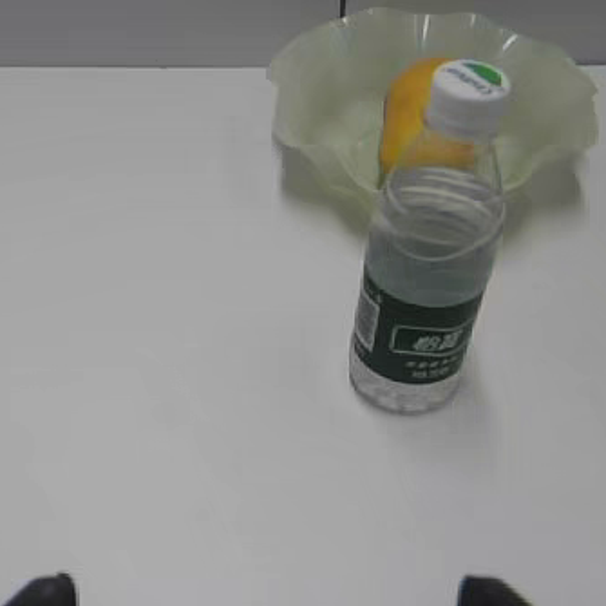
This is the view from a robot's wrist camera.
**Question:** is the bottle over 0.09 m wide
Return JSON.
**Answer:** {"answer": false}

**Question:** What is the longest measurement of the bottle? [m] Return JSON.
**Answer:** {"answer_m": 0.167}

